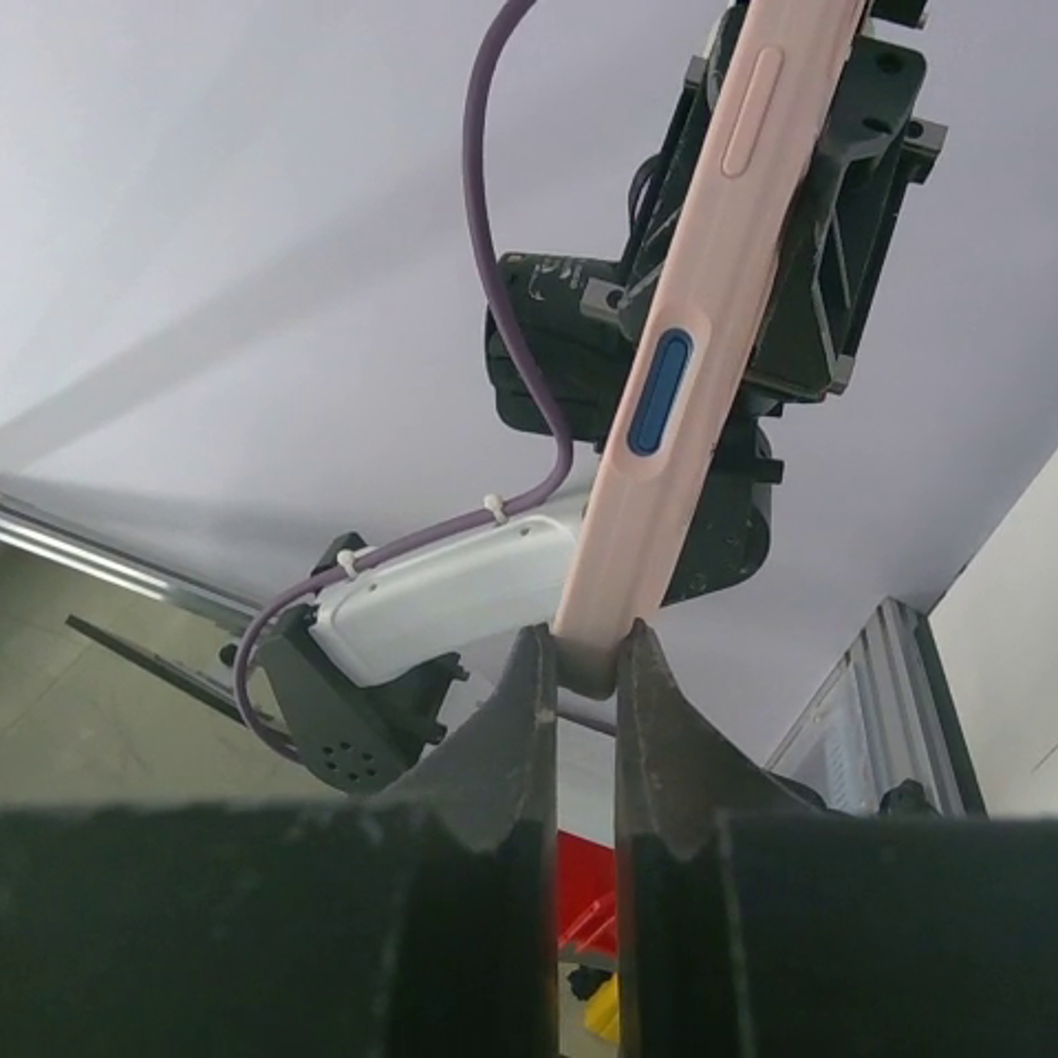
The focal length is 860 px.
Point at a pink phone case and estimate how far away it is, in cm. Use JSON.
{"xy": [796, 42], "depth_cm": 11.7}
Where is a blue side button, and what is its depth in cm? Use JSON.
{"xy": [673, 351], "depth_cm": 12.7}
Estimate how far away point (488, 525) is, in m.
0.40
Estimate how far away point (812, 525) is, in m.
0.78
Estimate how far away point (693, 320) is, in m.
0.13
